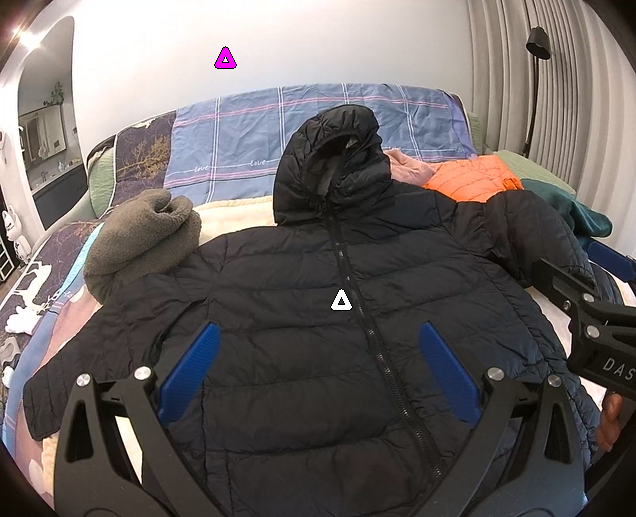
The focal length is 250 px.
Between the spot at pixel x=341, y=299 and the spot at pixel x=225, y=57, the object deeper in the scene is the spot at pixel x=225, y=57.
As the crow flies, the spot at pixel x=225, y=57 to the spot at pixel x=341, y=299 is 1.406 m.
